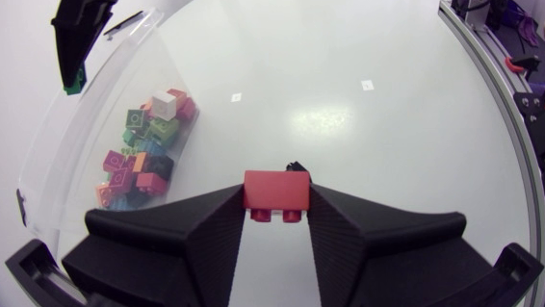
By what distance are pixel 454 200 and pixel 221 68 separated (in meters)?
0.41

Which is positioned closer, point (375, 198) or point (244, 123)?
point (375, 198)

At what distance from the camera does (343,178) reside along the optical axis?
227mm

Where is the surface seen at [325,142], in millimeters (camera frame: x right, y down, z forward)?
(63, -12, 252)

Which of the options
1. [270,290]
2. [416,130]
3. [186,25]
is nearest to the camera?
[270,290]

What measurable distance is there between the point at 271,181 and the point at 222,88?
283 mm

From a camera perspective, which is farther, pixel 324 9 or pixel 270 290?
pixel 324 9

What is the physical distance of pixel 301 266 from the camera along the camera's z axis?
0.649ft

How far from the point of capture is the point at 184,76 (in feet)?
1.30

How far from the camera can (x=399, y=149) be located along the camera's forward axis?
22.1cm

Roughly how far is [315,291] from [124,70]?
292 millimetres

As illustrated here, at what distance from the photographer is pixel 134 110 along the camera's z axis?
20.3 centimetres

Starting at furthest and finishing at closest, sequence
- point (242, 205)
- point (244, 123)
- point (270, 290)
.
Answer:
point (244, 123) > point (270, 290) > point (242, 205)

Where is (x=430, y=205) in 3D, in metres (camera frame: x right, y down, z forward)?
(0.167, 0.060, 0.184)

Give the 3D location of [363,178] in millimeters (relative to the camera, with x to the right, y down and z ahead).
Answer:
(98, 29, 220)

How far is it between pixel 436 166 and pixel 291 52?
28.6 cm

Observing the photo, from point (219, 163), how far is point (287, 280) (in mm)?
167

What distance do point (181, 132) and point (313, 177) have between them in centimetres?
19.4

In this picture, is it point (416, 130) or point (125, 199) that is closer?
point (125, 199)

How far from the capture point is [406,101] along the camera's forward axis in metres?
0.24

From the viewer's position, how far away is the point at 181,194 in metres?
0.27

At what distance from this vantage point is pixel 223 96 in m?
0.34

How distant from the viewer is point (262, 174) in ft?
0.34
